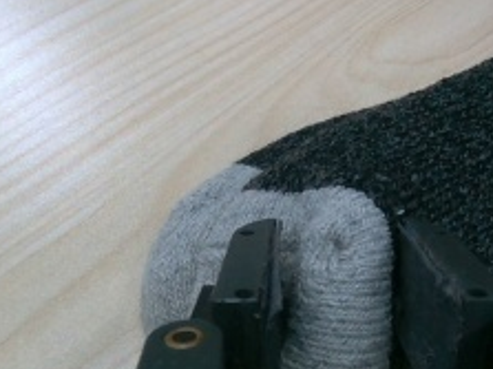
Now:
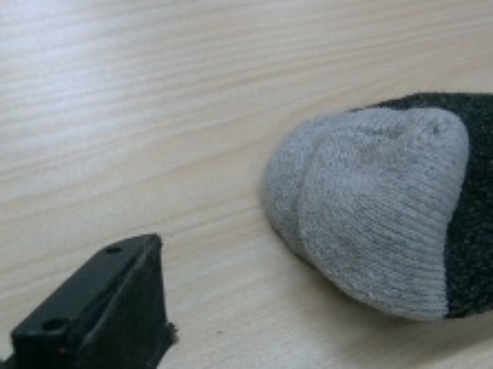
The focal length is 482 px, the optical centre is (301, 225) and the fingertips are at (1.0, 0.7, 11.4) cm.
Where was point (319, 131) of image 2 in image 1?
[195, 232]
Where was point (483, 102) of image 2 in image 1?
[410, 122]
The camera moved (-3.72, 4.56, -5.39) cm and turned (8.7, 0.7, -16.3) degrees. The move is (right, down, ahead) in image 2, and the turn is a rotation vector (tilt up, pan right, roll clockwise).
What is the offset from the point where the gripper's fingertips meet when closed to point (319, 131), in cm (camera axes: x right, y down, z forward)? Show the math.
Match in image 1: (195, 232)
Lens distortion: small
Without the rotation = (195, 232) rotated by (-8.7, -0.7, 16.3) degrees = (180, 274)
Disparity in y = 274 − 131 = 143 px
Pixels from centre = 274 − 225 = 49 px
Depth = (focal length × move down − pixels from centre × move ahead) / disparity = (482 × 4.56 − 49 × (-5.39)) / 143 = (2197.92 − (-264.11)) / 143 = 2462.03 / 143 = 17.2 cm
Right of the camera = (x − centre x) × depth / focal length = (319 − 301) × 17.2 / 482 = 0.6 cm
Down from the camera = (y − centre y) × depth / focal length = (131 − 225) × 17.2 / 482 = -3.4 cm
Offset = (right, down, depth) − fingertips = (0.6, -3.4, 17.2) − (1.0, 0.7, 11.4) = (-0.4, -4.1, 5.8) cm
Between the fingers? no
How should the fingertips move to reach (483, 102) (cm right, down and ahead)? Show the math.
Match in image 1: (410, 122)
Lens distortion: small
Without the rotation = (410, 122) rotated by (-8.7, -0.7, 16.3) degrees = (416, 229)
Disparity in y = 229 − 102 = 127 px
Pixels from centre = 229 − 225 = 4 px
Depth = (focal length × move down − pixels from centre × move ahead) / disparity = (482 × 4.56 − 4 × (-5.39)) / 127 = (2197.92 − (-21.56)) / 127 = 2219.48 / 127 = 17.5 cm
Right of the camera = (x − centre x) × depth / focal length = (483 − 301) × 17.5 / 482 = 6.6 cm
Down from the camera = (y − centre y) × depth / focal length = (102 − 225) × 17.5 / 482 = -4.5 cm
Offset = (right, down, depth) − fingertips = (6.6, -4.5, 17.5) − (1.0, 0.7, 11.4) = (5.6, -5.2, 6.1) cm
Between the fingers? no
